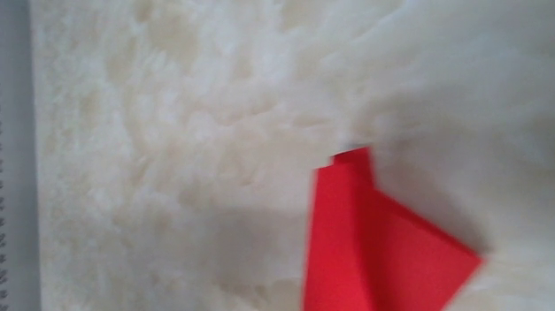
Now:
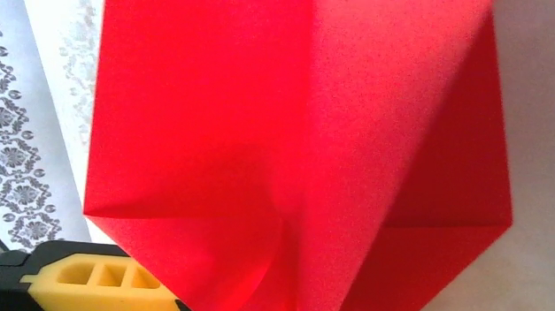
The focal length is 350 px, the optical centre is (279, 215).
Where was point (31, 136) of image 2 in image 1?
[3, 224]
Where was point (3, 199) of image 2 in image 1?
out of view
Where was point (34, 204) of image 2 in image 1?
out of view
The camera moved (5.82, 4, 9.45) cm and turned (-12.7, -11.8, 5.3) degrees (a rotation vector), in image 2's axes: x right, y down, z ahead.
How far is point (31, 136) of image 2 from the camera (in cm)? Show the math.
Same point in image 1: (3, 224)
Lens distortion: small
Without the rotation = (3, 224) rotated by (12.7, 11.8, -5.3) degrees = (101, 169)
Shift in x = 101 - 31 = 70 px
Pixels from centre = 101 - 279 = -178 px
Depth = (focal length * move right - pixels from centre * move ahead) / shift = (350 * 5.82 - (-178) * 9.45) / 70 = (2037 - (-1682.1)) / 70 = 3719.1 / 70 = 53.1 cm
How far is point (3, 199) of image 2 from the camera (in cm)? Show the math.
Same point in image 1: out of view, so can't triangulate
Estimated depth ≈ 52.3 cm
